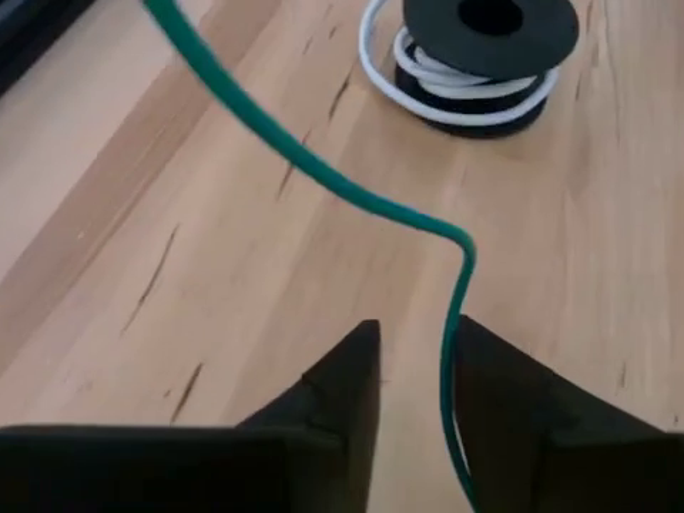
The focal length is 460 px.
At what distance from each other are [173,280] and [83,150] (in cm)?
6.9

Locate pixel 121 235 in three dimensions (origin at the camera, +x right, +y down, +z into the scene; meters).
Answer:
(-0.077, -0.007, 0.167)

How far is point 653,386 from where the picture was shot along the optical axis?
0.466ft

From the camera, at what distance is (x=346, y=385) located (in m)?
0.070

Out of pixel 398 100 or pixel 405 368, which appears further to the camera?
pixel 398 100

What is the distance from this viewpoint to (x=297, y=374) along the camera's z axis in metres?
0.145

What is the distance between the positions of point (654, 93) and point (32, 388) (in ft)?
0.879

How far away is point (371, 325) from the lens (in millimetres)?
97

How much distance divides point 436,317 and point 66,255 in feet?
0.420

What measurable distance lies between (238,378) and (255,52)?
0.144 m

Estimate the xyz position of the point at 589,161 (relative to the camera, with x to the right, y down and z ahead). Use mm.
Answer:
(102, -39, 183)

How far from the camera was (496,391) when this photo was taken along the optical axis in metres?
0.069

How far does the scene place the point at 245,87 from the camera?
199 mm

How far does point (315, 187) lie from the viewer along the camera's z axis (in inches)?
6.95

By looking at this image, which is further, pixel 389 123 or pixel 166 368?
pixel 389 123

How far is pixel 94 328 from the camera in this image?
152 mm

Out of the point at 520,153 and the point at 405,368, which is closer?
the point at 405,368

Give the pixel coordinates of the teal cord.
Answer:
(453, 308)
